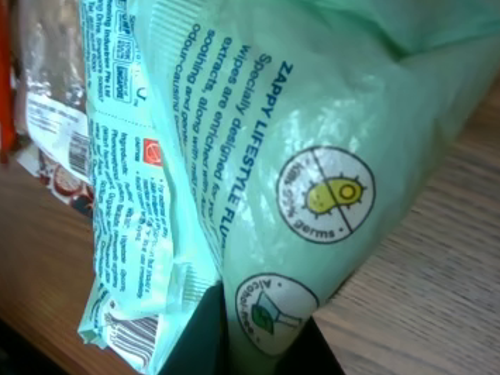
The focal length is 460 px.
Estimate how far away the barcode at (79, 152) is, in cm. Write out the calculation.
Physical span: about 2.2 cm
Edges: (79, 134), (79, 174)
Apparent span = 174 - 134 = 40 px
Distance = focal length * physical span / apparent span = 460 * 2.2 / 40 = 25.3 cm
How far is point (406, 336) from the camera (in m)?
0.203
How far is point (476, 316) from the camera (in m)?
0.183
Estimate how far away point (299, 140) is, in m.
0.065
